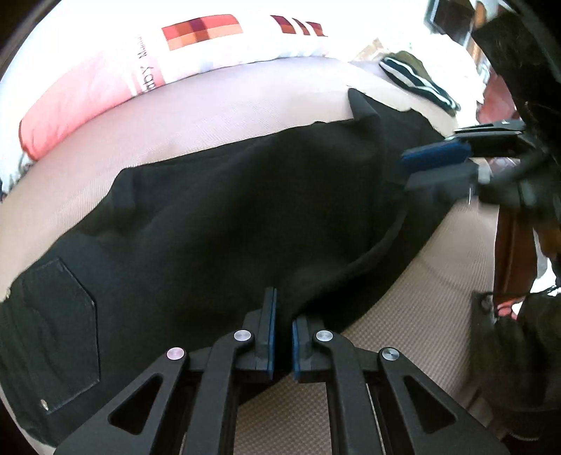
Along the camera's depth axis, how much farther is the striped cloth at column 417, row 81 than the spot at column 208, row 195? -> Approx. 0.370 m
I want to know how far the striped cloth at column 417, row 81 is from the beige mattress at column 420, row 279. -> Approx. 0.828 m
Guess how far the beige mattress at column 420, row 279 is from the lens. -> Approx. 0.153 m
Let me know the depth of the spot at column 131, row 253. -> Approx. 0.137 m
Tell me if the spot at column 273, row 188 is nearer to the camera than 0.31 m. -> Yes
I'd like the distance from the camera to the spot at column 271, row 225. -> Approx. 0.157 m
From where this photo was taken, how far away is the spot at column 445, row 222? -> Approx. 0.185 m
